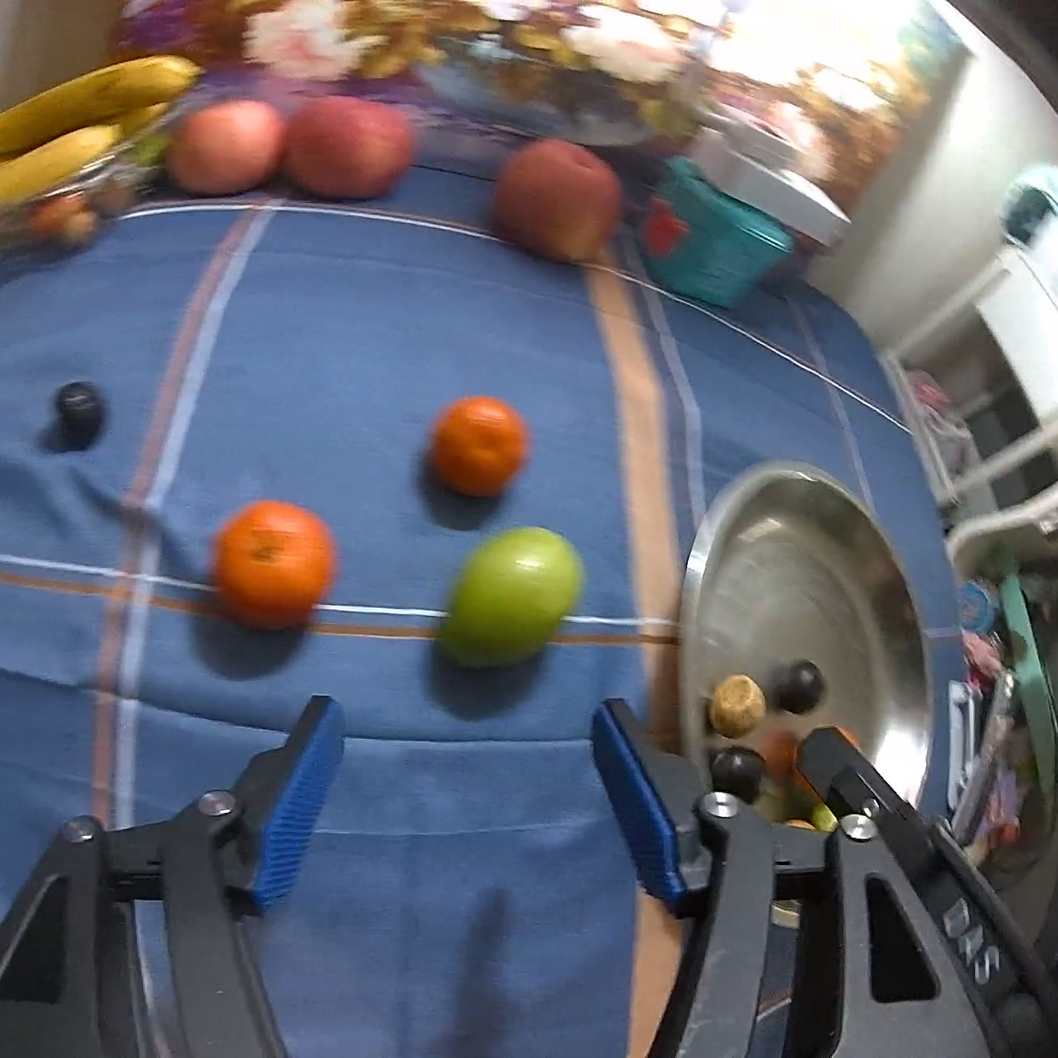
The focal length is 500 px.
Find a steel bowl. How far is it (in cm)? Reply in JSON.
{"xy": [790, 574], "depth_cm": 23.3}
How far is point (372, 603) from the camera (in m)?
0.171
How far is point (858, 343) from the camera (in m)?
0.386
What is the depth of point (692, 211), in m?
0.230
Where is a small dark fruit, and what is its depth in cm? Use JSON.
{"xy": [800, 688], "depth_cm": 19.6}
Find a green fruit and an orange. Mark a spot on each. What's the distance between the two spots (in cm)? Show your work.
Green fruit: pixel (519, 582), depth ≈ 15.4 cm
Orange: pixel (478, 439), depth ≈ 17.1 cm
Difference across the image ≈ 5.1 cm
Depth difference = 17.1 − 15.4 = 1.7 cm
Total distance = √(difference across the image² + depth difference²) = √(5.1² + 1.7²) = 5.4 cm
